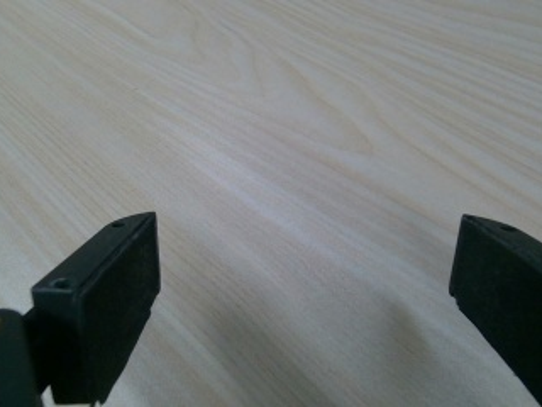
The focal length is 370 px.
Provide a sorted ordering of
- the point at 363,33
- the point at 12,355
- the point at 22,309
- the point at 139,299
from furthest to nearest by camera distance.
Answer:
1. the point at 363,33
2. the point at 22,309
3. the point at 139,299
4. the point at 12,355

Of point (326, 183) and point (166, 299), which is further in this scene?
point (326, 183)

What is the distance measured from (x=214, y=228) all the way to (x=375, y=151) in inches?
2.83

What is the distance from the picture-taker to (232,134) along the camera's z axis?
157mm

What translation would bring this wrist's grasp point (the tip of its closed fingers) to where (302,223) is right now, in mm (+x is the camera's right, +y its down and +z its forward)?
(3, 1, 23)

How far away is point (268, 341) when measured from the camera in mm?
115

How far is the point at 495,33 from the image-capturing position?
0.610ft

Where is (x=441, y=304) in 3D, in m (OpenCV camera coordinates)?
(0.055, 0.033, 0.119)

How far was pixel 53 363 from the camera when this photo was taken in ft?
0.196

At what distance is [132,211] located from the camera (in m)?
0.140

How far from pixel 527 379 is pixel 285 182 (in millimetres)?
96

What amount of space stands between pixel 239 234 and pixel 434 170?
81mm

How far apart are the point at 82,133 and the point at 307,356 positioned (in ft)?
0.431

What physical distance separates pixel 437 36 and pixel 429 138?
0.069 metres

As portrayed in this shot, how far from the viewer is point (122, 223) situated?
3.29 inches

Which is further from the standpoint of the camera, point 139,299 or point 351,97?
point 351,97

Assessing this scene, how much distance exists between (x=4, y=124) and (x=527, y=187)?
222 millimetres

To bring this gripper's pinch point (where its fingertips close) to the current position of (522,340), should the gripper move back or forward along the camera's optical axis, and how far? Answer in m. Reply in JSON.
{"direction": "back", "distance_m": 0.040}

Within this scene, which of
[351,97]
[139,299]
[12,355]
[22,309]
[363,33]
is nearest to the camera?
[12,355]

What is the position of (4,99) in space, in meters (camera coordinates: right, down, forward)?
(-0.127, -0.050, 0.173)

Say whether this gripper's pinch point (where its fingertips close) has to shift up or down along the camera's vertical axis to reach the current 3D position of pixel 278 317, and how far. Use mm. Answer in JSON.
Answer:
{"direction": "down", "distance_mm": 30}

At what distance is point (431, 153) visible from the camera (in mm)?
150

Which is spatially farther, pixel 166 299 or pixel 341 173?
pixel 341 173

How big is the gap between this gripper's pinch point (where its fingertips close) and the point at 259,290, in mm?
28

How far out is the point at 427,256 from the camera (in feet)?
0.418

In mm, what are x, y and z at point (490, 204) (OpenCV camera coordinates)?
(82, 0, 137)

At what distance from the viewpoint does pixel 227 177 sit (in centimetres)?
14.7
